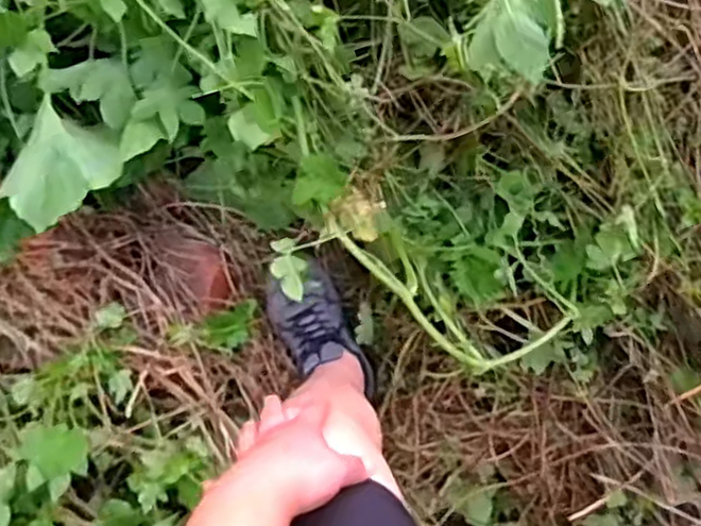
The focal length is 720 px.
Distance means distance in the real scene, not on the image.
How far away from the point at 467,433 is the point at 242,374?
0.326 meters

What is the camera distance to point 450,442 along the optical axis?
104.7cm

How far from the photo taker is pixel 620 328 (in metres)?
1.008

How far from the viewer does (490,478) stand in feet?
3.739

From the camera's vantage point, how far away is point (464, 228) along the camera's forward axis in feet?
3.258

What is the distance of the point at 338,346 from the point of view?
1.050 m

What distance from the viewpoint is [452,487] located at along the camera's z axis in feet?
3.763

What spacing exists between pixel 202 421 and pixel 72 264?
300 mm

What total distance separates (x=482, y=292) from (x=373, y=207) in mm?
186

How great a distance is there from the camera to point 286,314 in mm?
1089

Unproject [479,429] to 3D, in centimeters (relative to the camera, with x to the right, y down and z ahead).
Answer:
(19.1, 22.9, 104.4)

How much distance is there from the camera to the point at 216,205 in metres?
1.079

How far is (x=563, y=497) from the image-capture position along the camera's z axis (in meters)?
1.146

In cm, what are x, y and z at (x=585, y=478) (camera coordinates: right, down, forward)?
(37.0, 32.7, 112.4)

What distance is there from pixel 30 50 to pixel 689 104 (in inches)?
33.79

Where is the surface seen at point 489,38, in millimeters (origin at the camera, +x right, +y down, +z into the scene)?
(124, -198, 603)

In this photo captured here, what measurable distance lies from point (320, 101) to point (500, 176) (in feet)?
0.874
